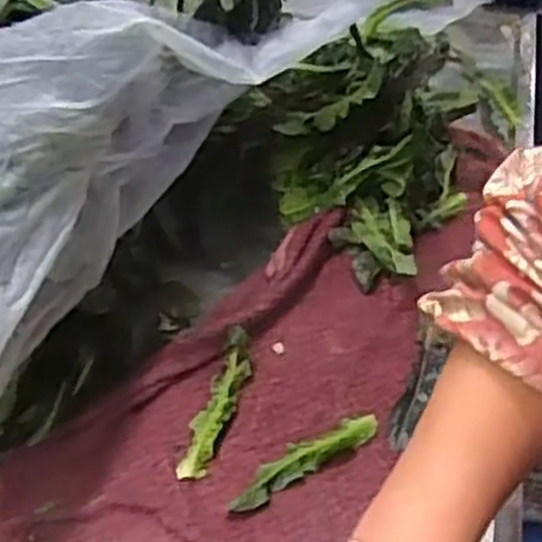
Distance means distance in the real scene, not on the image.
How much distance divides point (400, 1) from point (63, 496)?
2.393 feet

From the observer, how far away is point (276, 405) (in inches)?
23.85

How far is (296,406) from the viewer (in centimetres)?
60.4

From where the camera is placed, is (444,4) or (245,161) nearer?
(245,161)

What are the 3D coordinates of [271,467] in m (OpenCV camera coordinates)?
(0.000, 0.129, 0.556)

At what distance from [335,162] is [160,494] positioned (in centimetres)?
31.9

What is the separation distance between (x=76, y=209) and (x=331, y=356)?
224mm

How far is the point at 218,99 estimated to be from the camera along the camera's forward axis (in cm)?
66.2

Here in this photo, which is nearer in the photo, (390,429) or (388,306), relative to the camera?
(390,429)

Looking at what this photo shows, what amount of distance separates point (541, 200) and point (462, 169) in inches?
17.15

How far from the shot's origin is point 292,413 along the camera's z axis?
1.965 feet

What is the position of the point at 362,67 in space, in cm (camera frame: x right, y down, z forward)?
(8.1, -18.0, 72.7)

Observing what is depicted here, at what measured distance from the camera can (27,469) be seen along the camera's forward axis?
0.549 metres

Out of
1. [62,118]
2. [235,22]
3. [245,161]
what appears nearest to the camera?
[62,118]

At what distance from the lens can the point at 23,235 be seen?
1.595ft

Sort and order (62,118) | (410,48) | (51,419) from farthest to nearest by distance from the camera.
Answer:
(410,48), (51,419), (62,118)

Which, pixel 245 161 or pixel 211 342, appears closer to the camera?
pixel 211 342

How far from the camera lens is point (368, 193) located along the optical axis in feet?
2.442

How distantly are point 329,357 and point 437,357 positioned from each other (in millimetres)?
82

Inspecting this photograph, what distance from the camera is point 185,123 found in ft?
2.093

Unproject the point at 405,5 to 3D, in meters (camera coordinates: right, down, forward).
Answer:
(0.167, -0.330, 1.016)

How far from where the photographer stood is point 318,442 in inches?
22.49

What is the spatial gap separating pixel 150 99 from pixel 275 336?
204 mm
